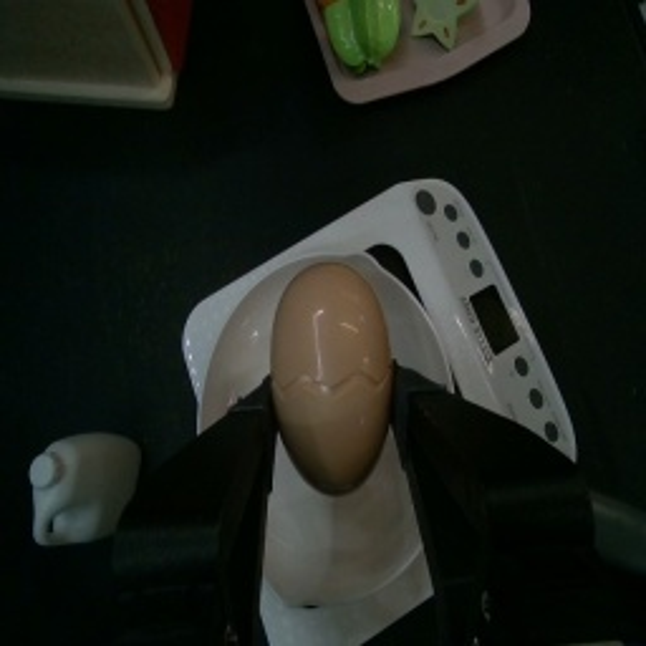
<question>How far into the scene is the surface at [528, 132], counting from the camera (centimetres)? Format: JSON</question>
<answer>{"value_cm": 25.4}</answer>
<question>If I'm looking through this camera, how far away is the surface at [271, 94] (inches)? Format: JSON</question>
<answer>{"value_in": 10.5}</answer>
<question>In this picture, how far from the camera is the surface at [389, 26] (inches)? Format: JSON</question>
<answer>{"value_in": 9.8}</answer>
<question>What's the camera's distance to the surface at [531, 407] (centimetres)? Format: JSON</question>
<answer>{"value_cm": 21.5}</answer>
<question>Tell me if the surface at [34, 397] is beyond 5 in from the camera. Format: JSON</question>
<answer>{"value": true}</answer>
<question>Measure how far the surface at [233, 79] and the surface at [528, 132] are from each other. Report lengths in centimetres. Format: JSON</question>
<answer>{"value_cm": 19.9}</answer>
